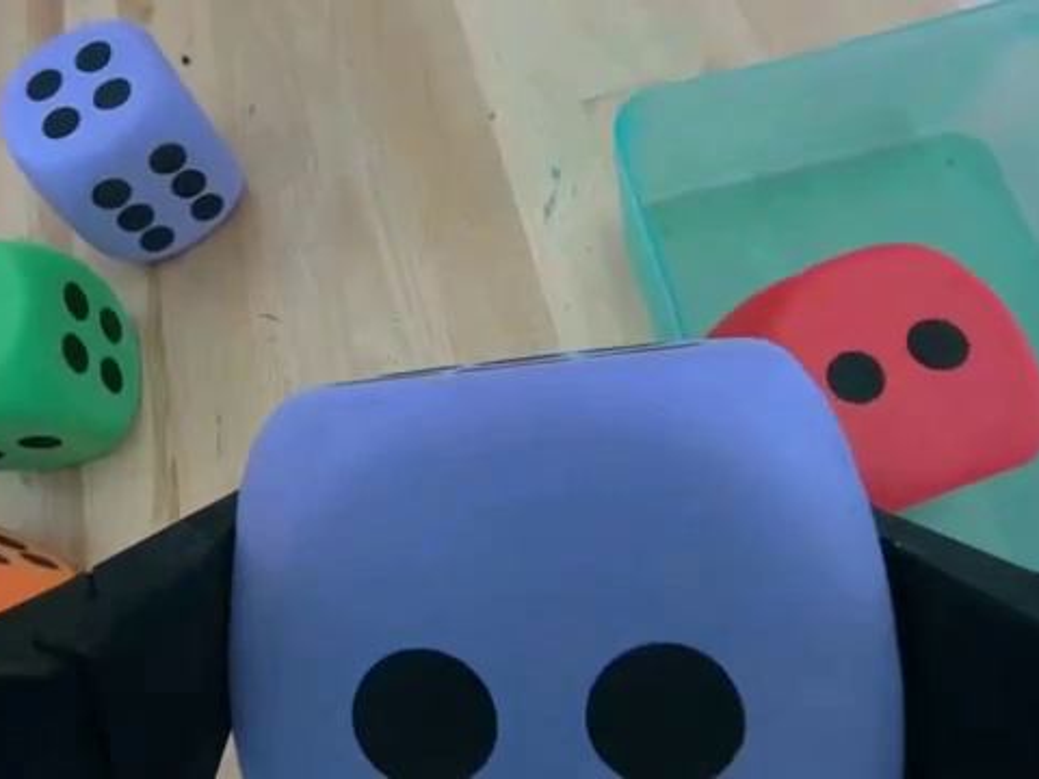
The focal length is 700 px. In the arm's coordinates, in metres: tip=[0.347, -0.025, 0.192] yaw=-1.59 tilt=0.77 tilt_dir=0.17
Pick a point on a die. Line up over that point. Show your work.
Die: pixel (561, 563)
Spot straight below the gripper: (525, 513)
Gap right in the picture ≈ 0.006 m
Gap up in the picture ≈ -0.013 m
Picture right, in the arm's axes = (cos(yaw), sin(yaw)) = (cos(-1.59), sin(-1.59)) = (-0.019, -1.000)
Picture up, in the arm's axes = (-sin(yaw), cos(yaw)) = (1.000, -0.019)
Move = gap right * picture right + gap up * picture up = 0.006 * (-0.019, -1.000) + (-0.013) * (1.000, -0.019) = (-0.013, -0.006) m
Target = tip + move = (0.347, -0.025) + (-0.013, -0.006) = (0.334, -0.031) m
Distance to move = sqrt((-0.013)^2 + (-0.006)^2) = 0.014 m
Already lined up (within 0.02 m)? 0.014 < 0.02, so yes
